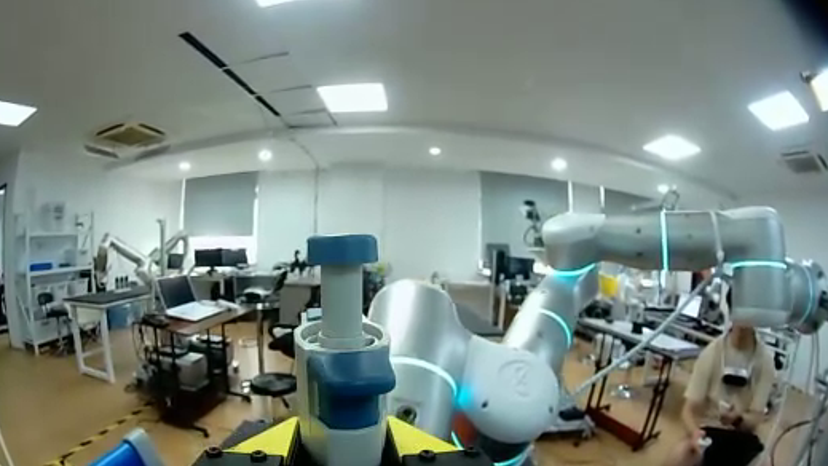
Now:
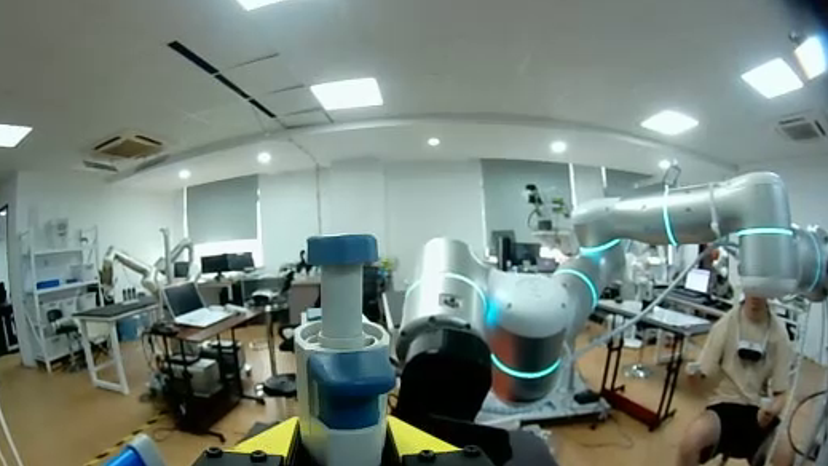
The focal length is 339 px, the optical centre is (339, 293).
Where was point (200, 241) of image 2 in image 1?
[195, 234]
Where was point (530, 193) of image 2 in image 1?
[528, 209]
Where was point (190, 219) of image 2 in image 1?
[187, 211]
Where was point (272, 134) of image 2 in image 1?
[274, 133]
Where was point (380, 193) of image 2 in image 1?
[378, 199]
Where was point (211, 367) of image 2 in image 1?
[199, 361]
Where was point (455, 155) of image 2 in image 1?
[455, 166]
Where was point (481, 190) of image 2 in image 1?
[478, 202]
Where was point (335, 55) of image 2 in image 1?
[345, 58]
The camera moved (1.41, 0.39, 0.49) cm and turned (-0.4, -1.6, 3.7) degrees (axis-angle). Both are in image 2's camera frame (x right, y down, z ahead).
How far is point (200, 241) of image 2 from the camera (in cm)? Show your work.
In image 1: (195, 234)
Lens distortion: too large to triangulate
Estimated depth ≈ 587.0 cm
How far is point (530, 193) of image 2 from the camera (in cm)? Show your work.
In image 1: (528, 209)
Lens distortion: too large to triangulate
Estimated depth ≈ 194.3 cm
